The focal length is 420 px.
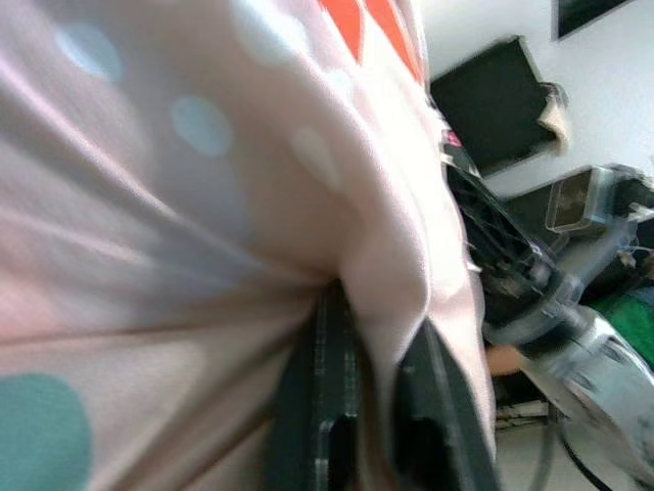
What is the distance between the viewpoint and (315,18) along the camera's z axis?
0.086m

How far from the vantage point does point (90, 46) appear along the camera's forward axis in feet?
0.230

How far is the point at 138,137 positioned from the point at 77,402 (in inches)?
1.80

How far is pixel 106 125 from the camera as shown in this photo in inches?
2.85

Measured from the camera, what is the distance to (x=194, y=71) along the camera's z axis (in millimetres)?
76

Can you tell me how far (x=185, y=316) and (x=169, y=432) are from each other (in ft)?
0.072

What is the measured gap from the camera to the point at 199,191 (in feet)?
0.268

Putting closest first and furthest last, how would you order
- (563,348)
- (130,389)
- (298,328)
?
(130,389) → (298,328) → (563,348)

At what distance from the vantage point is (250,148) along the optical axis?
0.081 metres

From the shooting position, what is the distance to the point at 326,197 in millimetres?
83

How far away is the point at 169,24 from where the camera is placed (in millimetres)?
73

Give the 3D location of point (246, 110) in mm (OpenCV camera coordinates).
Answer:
(-16, -25, 78)

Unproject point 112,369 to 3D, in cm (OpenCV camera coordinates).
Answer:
(-3.7, 2.1, 6.9)

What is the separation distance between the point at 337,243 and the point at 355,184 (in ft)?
0.047

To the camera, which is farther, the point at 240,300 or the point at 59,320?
the point at 240,300

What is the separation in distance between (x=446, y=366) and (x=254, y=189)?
1.96 inches

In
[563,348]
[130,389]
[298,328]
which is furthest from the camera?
[563,348]

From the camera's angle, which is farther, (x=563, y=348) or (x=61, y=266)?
(x=563, y=348)

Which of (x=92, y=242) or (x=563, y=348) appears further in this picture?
(x=563, y=348)

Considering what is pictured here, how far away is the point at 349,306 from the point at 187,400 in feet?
0.116

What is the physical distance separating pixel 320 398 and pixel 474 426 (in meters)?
0.026

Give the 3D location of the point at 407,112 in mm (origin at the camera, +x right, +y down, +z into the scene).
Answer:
(24, -41, 128)

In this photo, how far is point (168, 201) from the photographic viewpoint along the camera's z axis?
0.263 feet
